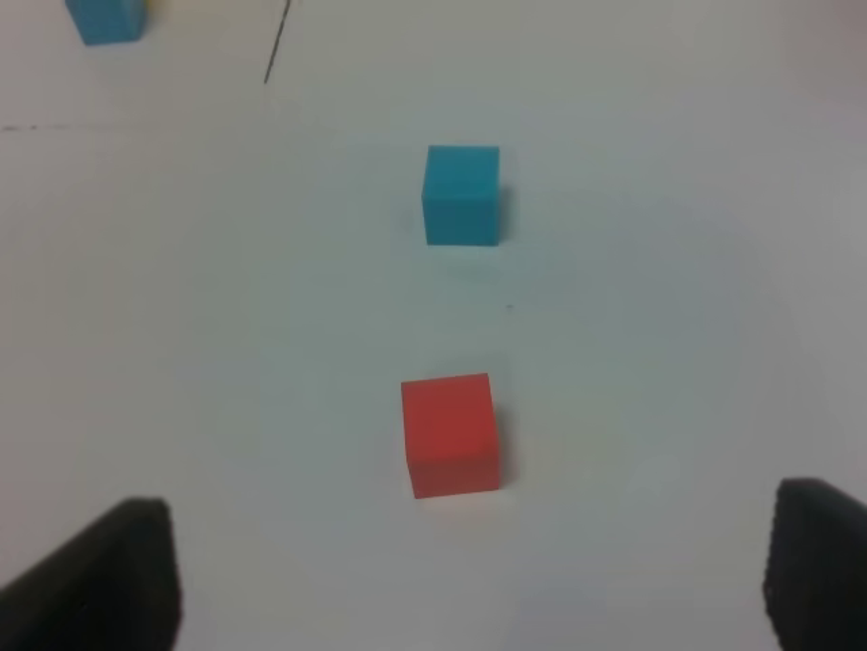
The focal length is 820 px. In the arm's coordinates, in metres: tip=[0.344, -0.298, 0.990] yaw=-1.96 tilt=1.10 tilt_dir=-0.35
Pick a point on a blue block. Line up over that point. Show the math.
Blue block: at (459, 197)
Spot straight below the gripper: below the image
Gap right in the image ≈ 0.007 m
Gap up in the image ≈ 0.284 m
Image right, in the arm's axes = (cos(yaw), sin(yaw)) = (cos(-1.96), sin(-1.96)) = (-0.379, -0.925)
Image up, in the arm's axes = (-sin(yaw), cos(yaw)) = (0.925, -0.379)
Move = gap right × image right + gap up × image up = 0.007 × (-0.379, -0.925) + 0.284 × (0.925, -0.379) = (0.260, -0.114) m
New position = tip + move = (0.344, -0.298) + (0.260, -0.114) = (0.604, -0.412) m
Length of the move = √(0.260² + (-0.114)²) = 0.284 m
Lined up before moving (within 0.02 m)? 0.284 ≥ 0.02, so no
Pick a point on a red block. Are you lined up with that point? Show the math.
Red block: at (451, 434)
Spot straight below the gripper: below the image
Gap right in the image ≈ -0.003 m
Gap up in the image ≈ 0.139 m
Image right, in the arm's axes = (cos(yaw), sin(yaw)) = (cos(-1.96), sin(-1.96)) = (-0.379, -0.925)
Image up, in the arm's axes = (-sin(yaw), cos(yaw)) = (0.925, -0.379)
Move = gap right × image right + gap up × image up = -0.003 × (-0.379, -0.925) + 0.139 × (0.925, -0.379) = (0.130, -0.050) m
New position = tip + move = (0.344, -0.298) + (0.130, -0.050) = (0.474, -0.348) m
Length of the move = √(0.130² + (-0.050)²) = 0.139 m
Lined up (within 0.02 m)? 0.139 ≥ 0.02, so no
